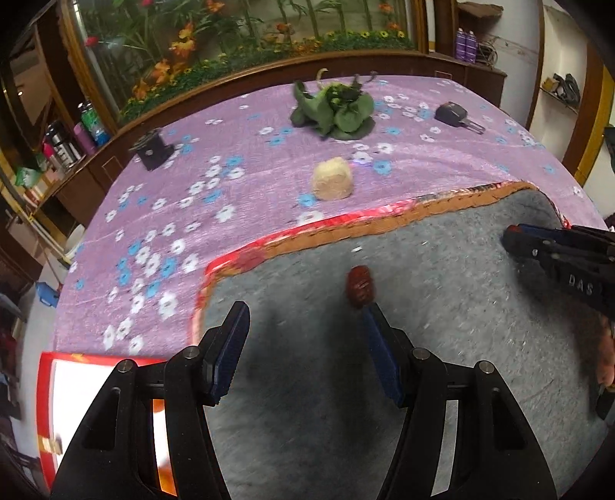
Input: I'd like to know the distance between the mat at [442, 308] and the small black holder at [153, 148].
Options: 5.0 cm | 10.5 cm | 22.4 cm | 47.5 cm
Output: 47.5 cm
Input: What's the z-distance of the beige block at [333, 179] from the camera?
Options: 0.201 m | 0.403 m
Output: 0.201 m
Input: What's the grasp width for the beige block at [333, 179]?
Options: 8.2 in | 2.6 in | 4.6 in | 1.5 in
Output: 1.5 in
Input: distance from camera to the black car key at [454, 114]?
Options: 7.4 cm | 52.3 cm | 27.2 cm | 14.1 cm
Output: 27.2 cm
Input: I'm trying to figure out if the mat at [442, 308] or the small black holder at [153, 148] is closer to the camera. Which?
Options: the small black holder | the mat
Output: the mat
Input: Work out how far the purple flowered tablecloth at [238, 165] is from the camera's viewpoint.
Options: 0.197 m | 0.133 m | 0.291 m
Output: 0.291 m
